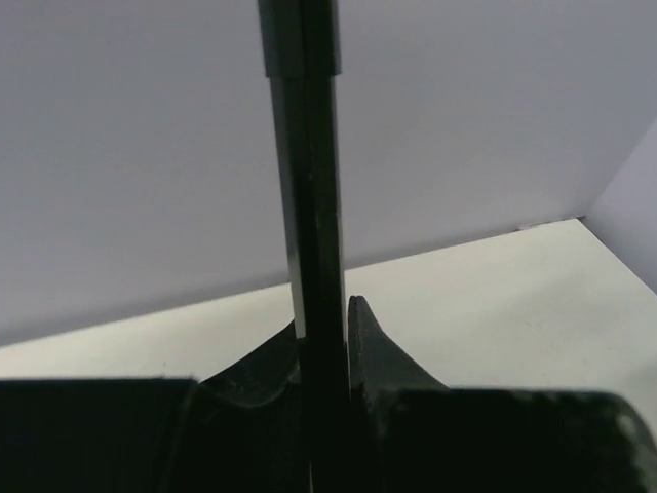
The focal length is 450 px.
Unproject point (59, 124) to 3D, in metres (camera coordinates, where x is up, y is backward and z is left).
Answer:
(0.097, -0.366, 0.214)

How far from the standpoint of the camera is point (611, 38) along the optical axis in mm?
531

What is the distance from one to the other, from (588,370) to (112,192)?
24.52 inches

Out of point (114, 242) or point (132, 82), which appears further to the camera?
point (114, 242)

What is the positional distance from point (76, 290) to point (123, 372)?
10.3 centimetres

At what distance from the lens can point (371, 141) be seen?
0.506m

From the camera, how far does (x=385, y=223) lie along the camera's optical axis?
630 mm

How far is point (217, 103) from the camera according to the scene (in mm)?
403

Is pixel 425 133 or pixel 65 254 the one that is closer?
pixel 65 254

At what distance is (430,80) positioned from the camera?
0.474m

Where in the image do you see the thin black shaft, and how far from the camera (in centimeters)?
(305,185), 7.1 centimeters

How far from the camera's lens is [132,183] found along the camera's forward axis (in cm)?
43.0

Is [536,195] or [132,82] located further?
[536,195]

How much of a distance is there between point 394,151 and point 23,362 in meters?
0.468

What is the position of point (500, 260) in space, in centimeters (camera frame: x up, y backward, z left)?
(-2.3, -71.2, -28.3)

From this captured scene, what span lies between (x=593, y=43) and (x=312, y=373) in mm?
615

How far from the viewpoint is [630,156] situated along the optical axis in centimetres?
77.1

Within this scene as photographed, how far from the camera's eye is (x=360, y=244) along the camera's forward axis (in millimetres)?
645
